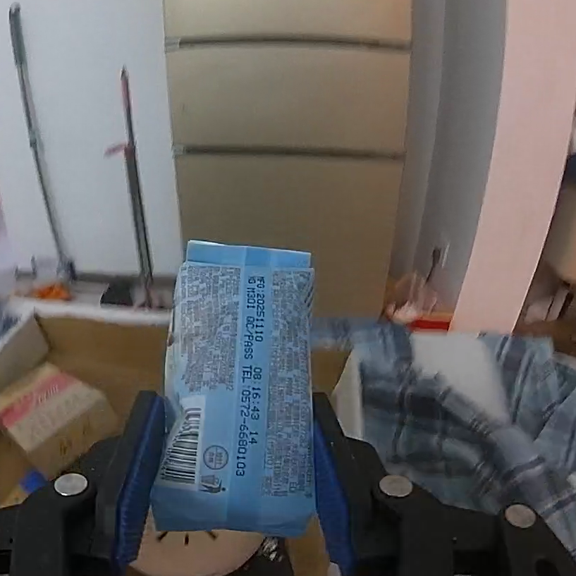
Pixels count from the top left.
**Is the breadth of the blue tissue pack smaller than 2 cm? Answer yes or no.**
no

